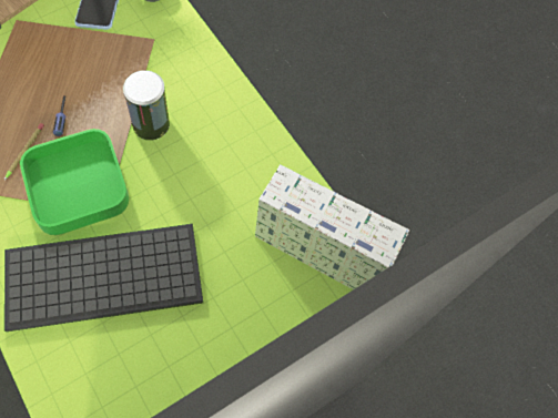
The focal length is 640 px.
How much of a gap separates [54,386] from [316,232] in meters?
0.441

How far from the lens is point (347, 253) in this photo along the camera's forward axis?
91.2 cm

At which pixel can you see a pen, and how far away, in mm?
(24, 149), 1063 mm

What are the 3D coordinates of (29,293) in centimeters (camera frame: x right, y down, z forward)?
(-38.1, 12.9, 95.8)

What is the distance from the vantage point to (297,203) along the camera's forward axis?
2.990 feet

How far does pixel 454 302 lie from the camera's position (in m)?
1.754

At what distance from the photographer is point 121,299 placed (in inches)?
38.16

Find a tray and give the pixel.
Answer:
(73, 182)

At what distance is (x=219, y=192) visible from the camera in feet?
3.508

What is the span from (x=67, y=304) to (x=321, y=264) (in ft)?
1.284

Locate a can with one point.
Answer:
(146, 104)

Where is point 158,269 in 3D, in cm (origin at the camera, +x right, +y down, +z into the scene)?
(-18.8, 9.5, 98.9)

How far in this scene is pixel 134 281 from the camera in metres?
0.983

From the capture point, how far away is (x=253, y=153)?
1104 mm

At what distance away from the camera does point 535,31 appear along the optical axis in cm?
214.9
